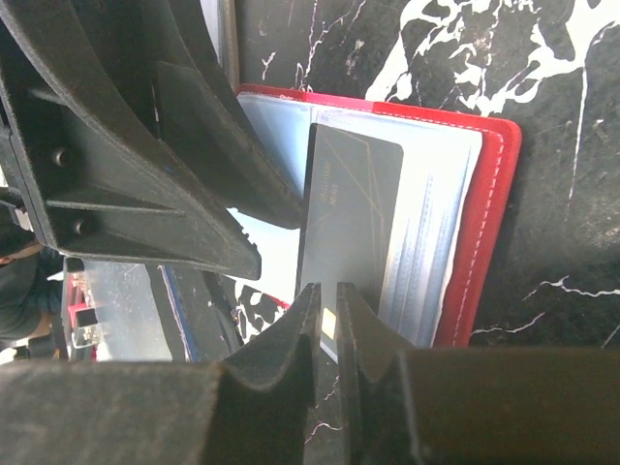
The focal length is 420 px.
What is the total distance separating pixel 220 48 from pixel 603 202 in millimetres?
204

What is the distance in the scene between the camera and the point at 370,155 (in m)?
0.137

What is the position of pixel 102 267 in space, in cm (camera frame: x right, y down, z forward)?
(-31.1, 5.3, 64.6)

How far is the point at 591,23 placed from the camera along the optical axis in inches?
3.68

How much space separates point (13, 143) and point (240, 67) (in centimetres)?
12.0

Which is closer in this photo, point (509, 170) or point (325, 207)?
point (509, 170)

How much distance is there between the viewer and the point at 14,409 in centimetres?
3.2

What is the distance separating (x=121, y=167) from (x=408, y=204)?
0.103 meters

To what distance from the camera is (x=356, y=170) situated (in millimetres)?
144

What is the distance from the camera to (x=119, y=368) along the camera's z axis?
0.112ft

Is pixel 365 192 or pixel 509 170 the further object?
pixel 365 192

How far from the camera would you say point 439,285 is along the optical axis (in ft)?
0.403

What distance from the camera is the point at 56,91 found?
129 mm

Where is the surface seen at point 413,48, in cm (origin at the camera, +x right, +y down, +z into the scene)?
(3.4, -6.0, 13.6)

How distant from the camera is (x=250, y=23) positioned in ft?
0.714

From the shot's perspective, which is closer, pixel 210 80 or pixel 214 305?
pixel 210 80

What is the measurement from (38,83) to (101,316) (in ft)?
2.152

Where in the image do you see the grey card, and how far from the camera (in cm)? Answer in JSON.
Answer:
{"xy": [349, 208], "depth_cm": 14.9}
